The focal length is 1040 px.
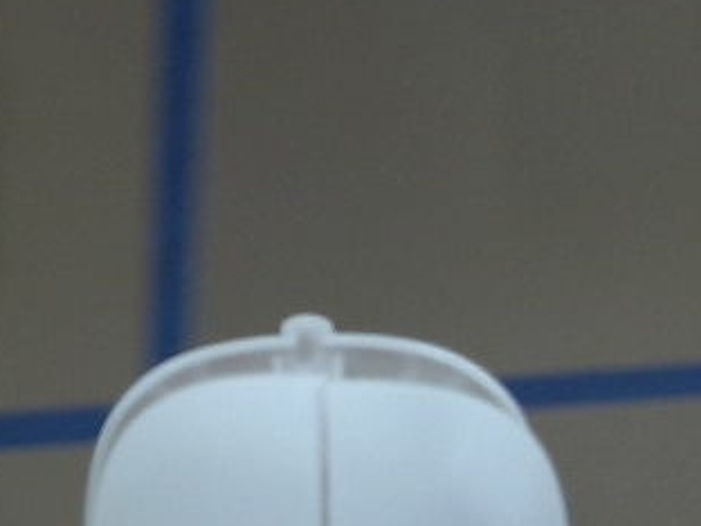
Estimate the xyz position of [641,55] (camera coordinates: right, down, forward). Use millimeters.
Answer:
(72, -52, 266)

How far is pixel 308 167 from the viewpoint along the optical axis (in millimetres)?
253

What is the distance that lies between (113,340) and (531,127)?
0.117 m

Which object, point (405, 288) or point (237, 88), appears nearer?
point (237, 88)

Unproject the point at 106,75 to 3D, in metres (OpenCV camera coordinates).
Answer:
(-0.055, -0.043, 0.232)

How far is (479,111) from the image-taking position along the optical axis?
0.260 m

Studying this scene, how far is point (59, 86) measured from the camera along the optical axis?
0.230m

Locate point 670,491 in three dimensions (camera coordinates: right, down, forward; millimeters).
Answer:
(91, 65, 315)

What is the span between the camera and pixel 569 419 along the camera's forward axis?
29.7cm

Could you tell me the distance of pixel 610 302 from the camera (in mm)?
289

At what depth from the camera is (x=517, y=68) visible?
258mm

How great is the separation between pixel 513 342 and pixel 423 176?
55 mm

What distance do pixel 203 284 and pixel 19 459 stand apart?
0.065 metres

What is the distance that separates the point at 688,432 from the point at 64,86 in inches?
7.81

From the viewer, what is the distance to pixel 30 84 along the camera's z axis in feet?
0.749

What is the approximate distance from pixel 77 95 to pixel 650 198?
0.490 ft

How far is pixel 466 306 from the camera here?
27.8cm

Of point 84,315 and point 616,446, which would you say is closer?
point 84,315

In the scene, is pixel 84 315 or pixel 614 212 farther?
pixel 614 212

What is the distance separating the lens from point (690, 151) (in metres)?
0.279

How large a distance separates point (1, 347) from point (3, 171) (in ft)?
0.145

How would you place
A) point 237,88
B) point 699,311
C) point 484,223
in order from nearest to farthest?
1. point 237,88
2. point 484,223
3. point 699,311

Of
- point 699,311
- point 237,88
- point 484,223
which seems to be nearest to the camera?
point 237,88
